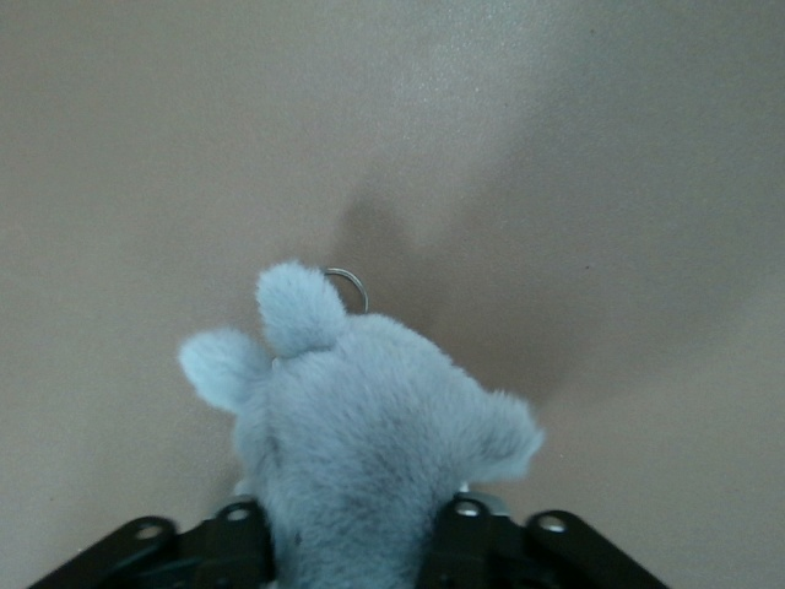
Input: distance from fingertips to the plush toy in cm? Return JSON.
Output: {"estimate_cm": 5.4}
